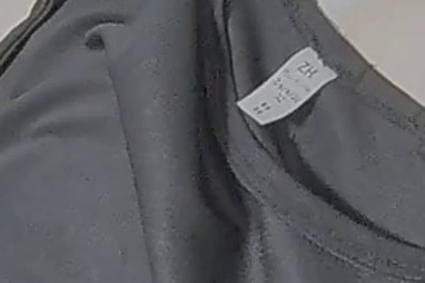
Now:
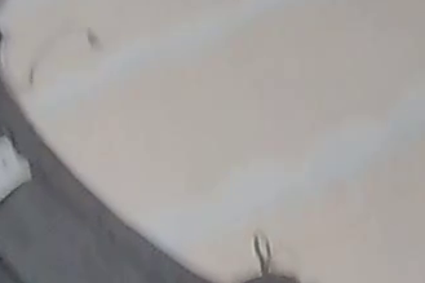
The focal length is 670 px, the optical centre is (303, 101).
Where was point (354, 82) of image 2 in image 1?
out of view
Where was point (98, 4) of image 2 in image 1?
out of view
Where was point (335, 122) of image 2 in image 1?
out of view
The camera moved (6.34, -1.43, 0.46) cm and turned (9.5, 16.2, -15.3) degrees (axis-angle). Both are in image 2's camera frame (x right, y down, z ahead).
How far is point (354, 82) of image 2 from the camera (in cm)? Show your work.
In image 1: out of view, so can't triangulate
Estimated depth ≈ 21.3 cm
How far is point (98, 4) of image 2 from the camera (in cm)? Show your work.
In image 1: out of view, so can't triangulate
Estimated depth ≈ 26.7 cm
